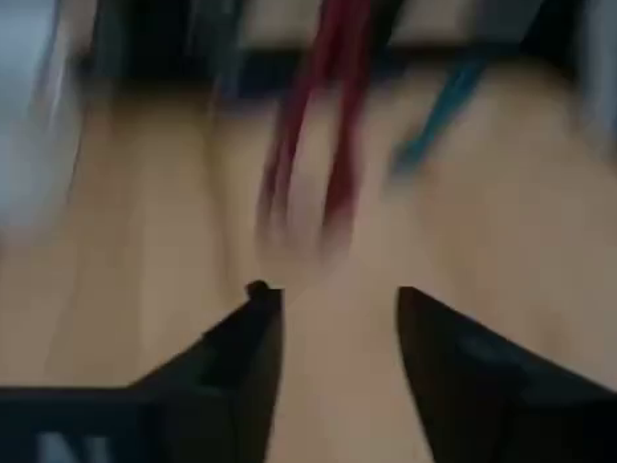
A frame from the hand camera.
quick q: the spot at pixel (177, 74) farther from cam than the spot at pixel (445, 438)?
yes
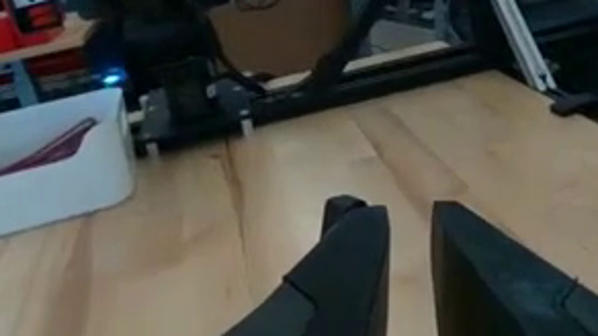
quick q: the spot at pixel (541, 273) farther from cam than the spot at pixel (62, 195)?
no
